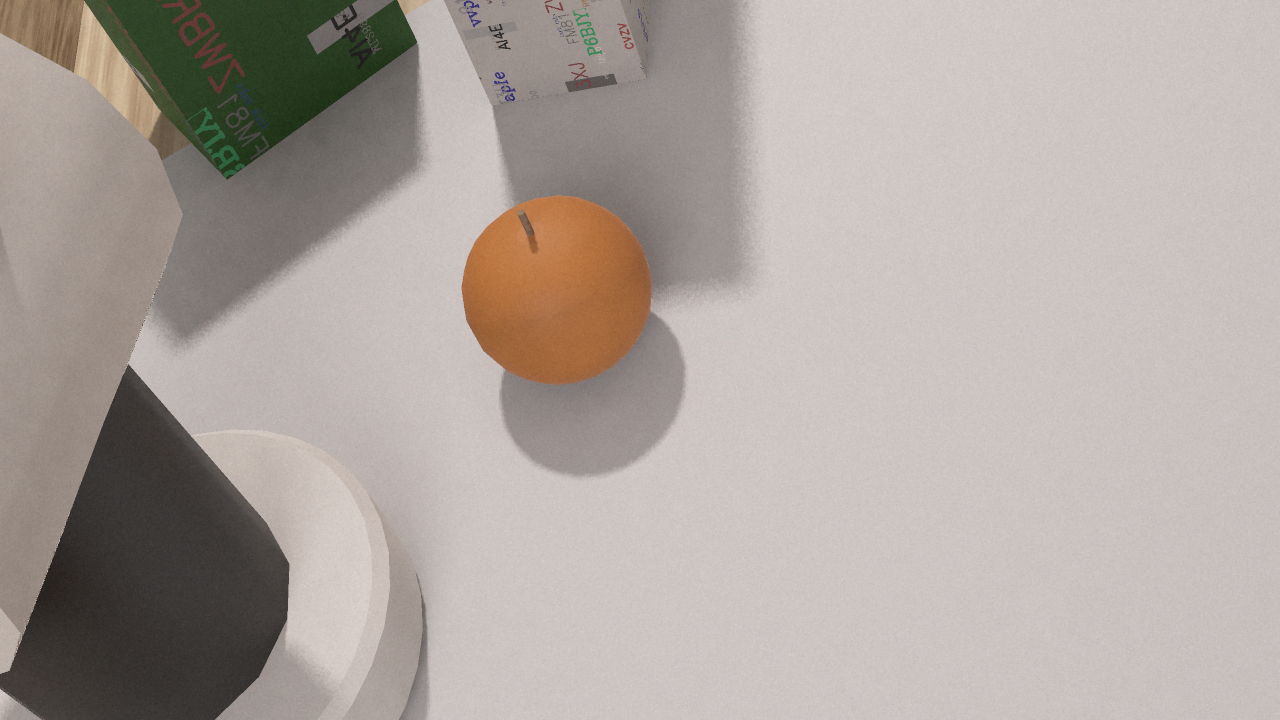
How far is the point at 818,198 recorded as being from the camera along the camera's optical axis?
1.777ft

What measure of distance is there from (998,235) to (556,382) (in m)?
0.156

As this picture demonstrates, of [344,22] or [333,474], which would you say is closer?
[333,474]

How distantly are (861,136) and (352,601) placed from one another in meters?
0.248

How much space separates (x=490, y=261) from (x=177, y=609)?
0.148 m

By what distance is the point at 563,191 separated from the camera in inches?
22.68

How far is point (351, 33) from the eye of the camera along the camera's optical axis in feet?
2.059

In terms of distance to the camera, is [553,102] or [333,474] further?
[553,102]

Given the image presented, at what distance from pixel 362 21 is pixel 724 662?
0.324m

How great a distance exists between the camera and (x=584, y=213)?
491 mm

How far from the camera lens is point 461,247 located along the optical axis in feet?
1.877

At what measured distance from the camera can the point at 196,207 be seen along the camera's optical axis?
0.624 meters

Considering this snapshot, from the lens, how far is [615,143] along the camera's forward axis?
58.4 cm

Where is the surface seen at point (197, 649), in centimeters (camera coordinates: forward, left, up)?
(41.6, 12.1, -7.9)

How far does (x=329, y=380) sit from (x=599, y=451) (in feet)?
0.368

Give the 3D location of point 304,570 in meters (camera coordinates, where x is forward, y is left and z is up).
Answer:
(0.458, 0.101, -0.063)

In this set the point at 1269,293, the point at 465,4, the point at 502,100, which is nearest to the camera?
the point at 1269,293

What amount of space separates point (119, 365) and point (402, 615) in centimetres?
13.2

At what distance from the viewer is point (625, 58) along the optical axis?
1.944ft

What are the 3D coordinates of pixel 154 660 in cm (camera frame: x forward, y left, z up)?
(40.6, 12.9, -8.0)

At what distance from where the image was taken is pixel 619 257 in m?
0.486

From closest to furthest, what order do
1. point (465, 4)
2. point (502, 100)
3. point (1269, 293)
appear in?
point (1269, 293)
point (465, 4)
point (502, 100)

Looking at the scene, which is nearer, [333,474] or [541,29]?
[333,474]
